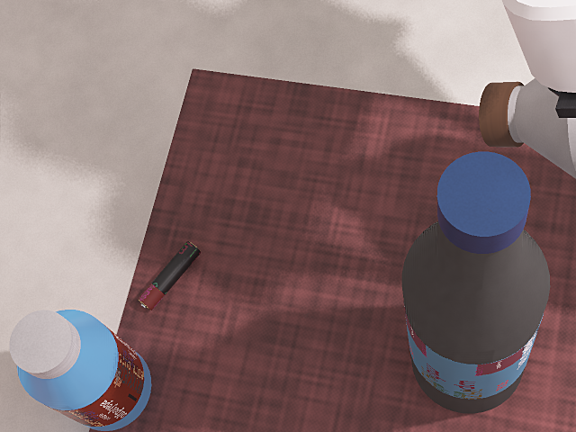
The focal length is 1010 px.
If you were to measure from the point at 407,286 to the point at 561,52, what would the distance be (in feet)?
0.396

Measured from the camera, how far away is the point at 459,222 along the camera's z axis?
325 millimetres

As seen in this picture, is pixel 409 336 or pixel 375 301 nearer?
pixel 409 336

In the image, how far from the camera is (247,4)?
643mm

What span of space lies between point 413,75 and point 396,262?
0.393 feet

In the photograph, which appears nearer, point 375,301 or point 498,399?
point 498,399

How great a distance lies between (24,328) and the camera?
0.470 metres

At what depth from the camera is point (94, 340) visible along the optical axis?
1.598 feet

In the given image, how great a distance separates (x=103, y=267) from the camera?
0.590m

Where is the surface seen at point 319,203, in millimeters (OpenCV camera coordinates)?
(19, -7, 585)

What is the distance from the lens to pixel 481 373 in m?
0.440

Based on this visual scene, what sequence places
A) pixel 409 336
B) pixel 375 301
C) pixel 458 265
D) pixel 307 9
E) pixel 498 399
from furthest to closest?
pixel 307 9 → pixel 375 301 → pixel 498 399 → pixel 409 336 → pixel 458 265

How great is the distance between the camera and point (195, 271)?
0.581 meters

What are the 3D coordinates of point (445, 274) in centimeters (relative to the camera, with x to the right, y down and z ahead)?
(5.9, 2.2, 37.5)

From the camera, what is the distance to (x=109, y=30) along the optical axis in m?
0.651

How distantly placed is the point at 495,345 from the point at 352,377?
0.518 ft

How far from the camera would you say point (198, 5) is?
648mm

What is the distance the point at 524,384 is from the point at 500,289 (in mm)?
175

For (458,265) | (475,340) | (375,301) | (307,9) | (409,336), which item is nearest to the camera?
(458,265)

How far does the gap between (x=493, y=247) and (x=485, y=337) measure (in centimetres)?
7.4

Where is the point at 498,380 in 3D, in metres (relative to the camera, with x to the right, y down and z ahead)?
(0.096, 0.075, 0.461)

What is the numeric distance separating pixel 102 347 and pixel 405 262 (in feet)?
0.533

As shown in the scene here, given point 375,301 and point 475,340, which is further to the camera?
point 375,301
